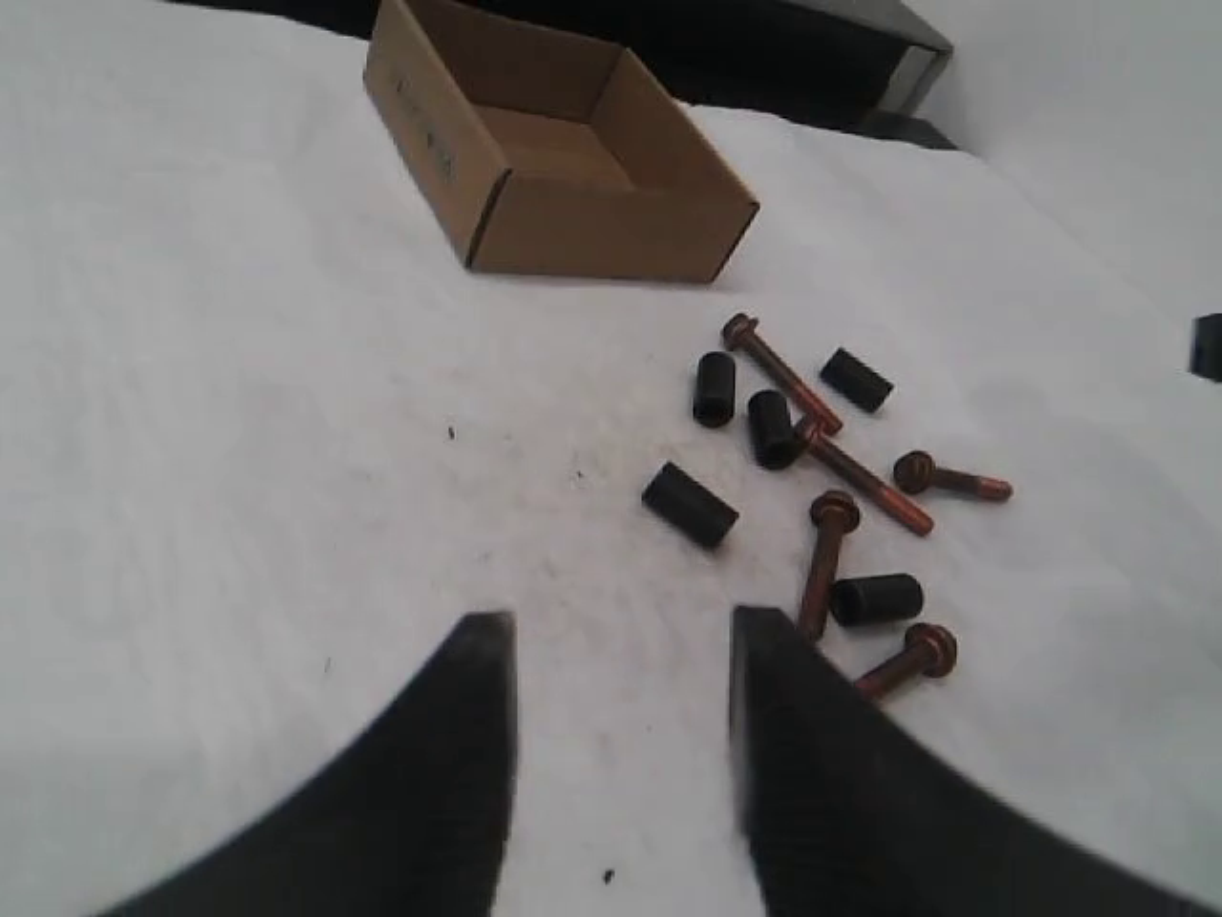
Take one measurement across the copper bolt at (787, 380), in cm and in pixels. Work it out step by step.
Real size ≈ 7.2 cm
Opposite edges: (728, 321), (836, 429)
Apparent size = √((836 − 728)² + (429 − 321)²) = 153 px
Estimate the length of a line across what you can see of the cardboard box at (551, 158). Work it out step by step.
Real size ≈ 19.0 cm
Opposite edges: (380, 113), (755, 212)
Apparent size = √((755 − 380)² + (212 − 113)²) = 388 px
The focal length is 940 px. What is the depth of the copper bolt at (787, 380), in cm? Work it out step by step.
Distance = focal length × real size ÷ apparent size = 940 × 7.2 ÷ 153 = 44.2 cm
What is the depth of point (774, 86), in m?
0.800
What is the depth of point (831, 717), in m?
0.088
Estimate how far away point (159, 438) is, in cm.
28.4
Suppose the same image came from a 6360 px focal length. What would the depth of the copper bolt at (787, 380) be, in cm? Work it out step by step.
Distance = focal length × real size ÷ apparent size = 6360 × 7.2 ÷ 153 = 299.3 cm
